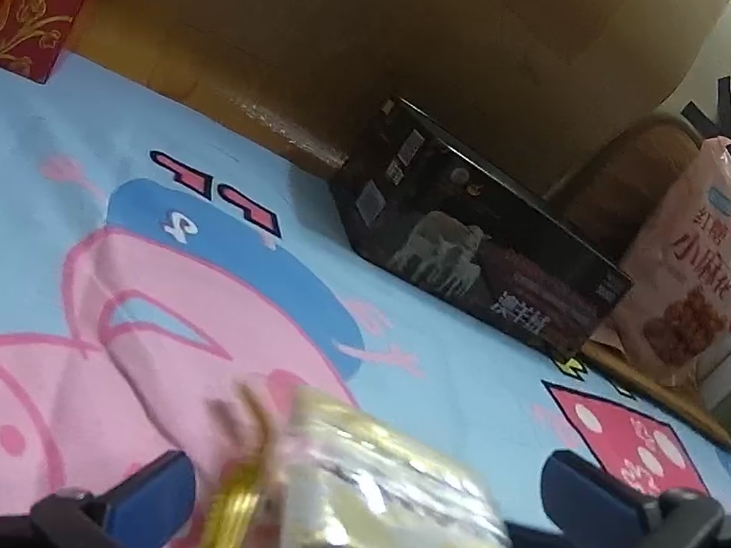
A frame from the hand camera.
(1) Would tapping the pink snack bag at (708, 246) from the left move it closer to the middle of the image?
Solution: no
(2) If the robot grabbed at the view's centre and missed the pink snack bag at (708, 246), on which side of the pink snack bag at (708, 246) did that attempt land, right or left?
Solution: left
